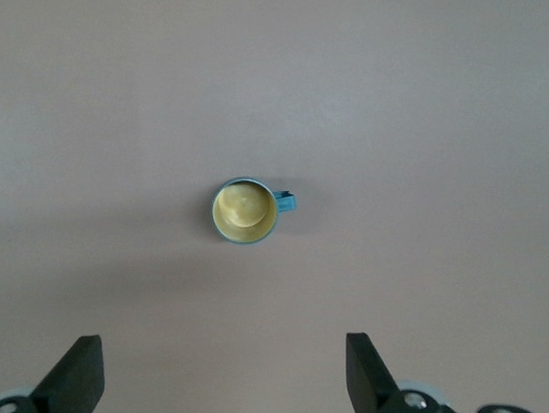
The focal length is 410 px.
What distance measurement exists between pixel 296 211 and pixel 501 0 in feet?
1.39

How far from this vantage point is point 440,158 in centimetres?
61.6

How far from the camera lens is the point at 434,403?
105 millimetres

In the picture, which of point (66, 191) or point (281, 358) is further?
point (281, 358)

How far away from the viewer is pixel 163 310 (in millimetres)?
611

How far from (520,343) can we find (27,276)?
0.76 meters

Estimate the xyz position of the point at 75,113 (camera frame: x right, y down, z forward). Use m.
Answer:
(-0.283, -0.132, 0.563)

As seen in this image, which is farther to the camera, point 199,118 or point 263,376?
point 263,376

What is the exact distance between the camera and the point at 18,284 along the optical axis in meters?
0.59

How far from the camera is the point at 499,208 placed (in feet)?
2.08

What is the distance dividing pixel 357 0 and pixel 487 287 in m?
0.47

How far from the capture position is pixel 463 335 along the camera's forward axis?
655 millimetres

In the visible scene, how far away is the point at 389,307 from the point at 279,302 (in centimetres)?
16.7

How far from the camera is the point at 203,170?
1.933ft

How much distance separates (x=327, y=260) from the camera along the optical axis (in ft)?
2.04

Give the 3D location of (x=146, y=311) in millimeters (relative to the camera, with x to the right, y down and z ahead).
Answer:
(-191, 155, 609)

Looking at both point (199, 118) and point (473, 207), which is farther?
point (473, 207)

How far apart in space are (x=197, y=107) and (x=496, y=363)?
600 millimetres

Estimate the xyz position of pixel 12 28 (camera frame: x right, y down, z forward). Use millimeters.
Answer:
(-365, -248, 541)

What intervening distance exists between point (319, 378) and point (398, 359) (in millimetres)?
125

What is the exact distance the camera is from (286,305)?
626 mm
